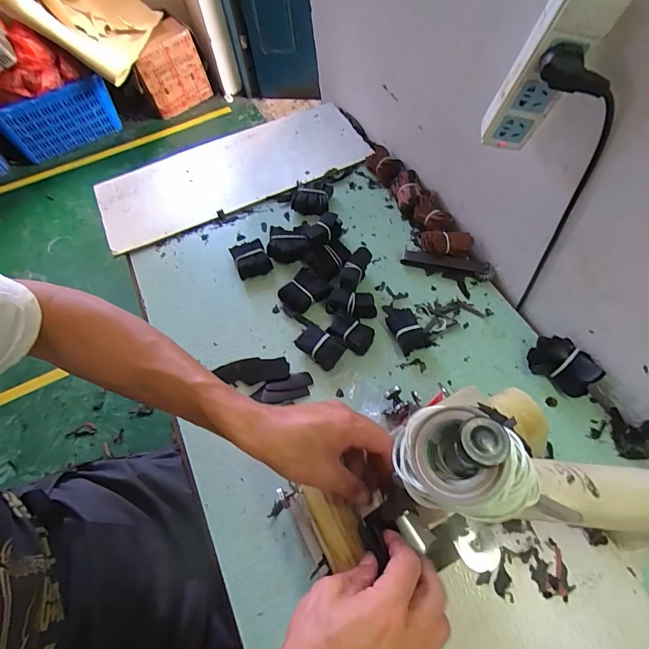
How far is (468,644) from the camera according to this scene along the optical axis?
0.310 metres

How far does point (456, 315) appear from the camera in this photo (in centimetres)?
62.4

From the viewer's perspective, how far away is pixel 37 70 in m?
1.773

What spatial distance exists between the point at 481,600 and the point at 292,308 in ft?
1.445

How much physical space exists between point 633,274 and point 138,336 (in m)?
0.516

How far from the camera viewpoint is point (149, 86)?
6.719ft

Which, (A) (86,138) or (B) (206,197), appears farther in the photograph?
(A) (86,138)

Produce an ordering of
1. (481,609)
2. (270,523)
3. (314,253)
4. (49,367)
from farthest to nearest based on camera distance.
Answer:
(49,367) → (314,253) → (270,523) → (481,609)

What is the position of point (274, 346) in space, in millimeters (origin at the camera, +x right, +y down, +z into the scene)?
(-77, 33, 617)

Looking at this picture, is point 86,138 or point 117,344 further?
point 86,138

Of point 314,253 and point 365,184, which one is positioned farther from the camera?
point 365,184

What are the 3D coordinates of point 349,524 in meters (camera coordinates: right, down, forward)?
(0.023, 0.183, 0.365)

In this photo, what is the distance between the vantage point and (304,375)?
58.7 centimetres

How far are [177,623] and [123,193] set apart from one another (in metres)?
0.738

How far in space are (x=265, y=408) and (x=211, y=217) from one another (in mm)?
528

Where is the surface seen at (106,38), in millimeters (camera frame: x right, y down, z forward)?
(-1045, -1367, 1910)

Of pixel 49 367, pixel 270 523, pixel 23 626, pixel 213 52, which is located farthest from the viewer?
pixel 213 52

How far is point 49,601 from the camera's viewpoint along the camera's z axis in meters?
0.326

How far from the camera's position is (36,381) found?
1.458 metres

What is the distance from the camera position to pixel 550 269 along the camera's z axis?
543 mm

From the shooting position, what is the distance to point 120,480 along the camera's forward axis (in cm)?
49.0

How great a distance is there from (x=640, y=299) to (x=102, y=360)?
555 millimetres

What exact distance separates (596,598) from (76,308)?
0.493m
